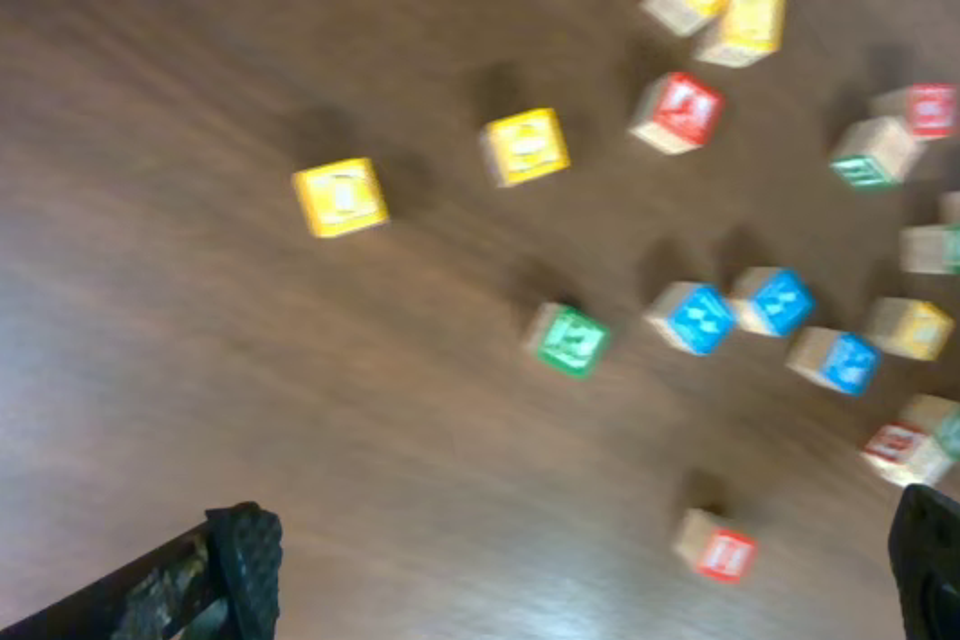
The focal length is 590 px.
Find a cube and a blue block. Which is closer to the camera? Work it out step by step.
Cube: at (677, 116), depth ≈ 31.0 cm
Blue block: at (852, 359), depth ≈ 35.9 cm
Depths: 31.0 < 35.9
Closer to the camera: cube
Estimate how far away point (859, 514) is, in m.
0.414
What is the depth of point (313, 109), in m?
0.290
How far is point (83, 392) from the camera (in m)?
0.278
